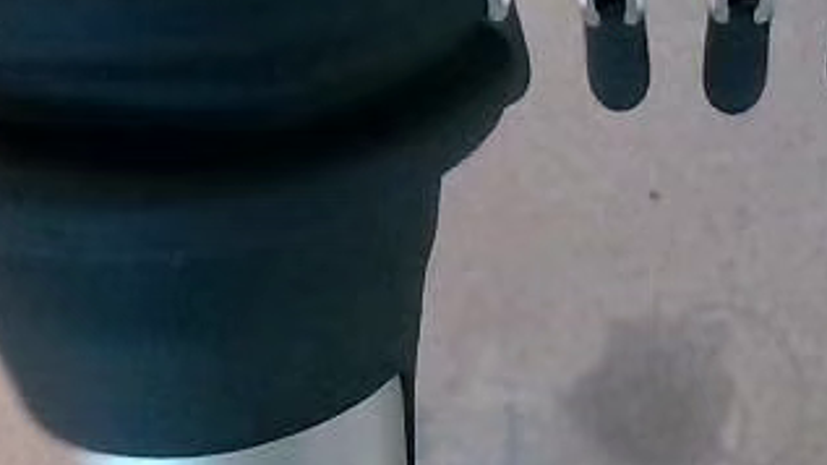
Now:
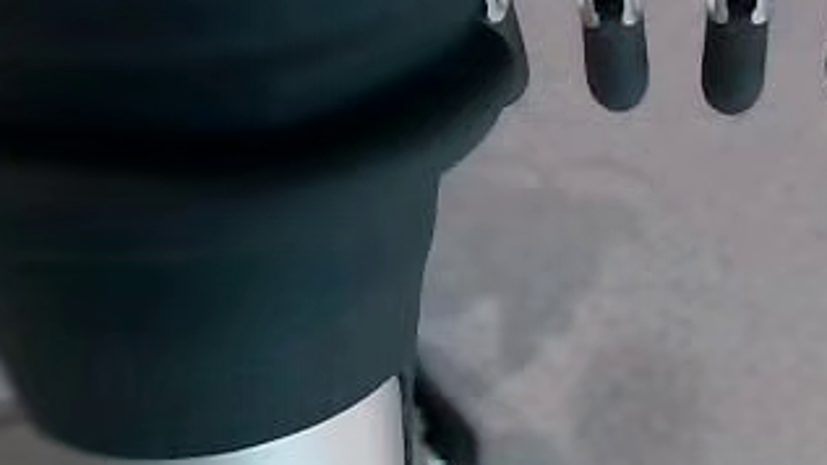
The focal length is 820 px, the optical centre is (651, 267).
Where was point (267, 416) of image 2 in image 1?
on the gripper
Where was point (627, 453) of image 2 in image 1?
out of view
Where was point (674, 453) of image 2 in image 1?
out of view
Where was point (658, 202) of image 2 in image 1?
out of view
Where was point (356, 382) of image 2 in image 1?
on the gripper
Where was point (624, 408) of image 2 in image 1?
out of view
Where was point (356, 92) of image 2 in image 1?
on the gripper
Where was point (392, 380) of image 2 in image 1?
on the gripper
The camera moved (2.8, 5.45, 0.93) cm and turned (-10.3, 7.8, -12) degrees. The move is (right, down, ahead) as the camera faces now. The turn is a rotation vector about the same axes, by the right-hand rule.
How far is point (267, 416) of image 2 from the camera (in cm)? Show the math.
In image 1: it moves with the camera, so can't triangulate
Depth by eye ≈ 7.5 cm
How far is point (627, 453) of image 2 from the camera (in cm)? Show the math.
In image 1: out of view, so can't triangulate
Depth by eye ≈ 50.8 cm
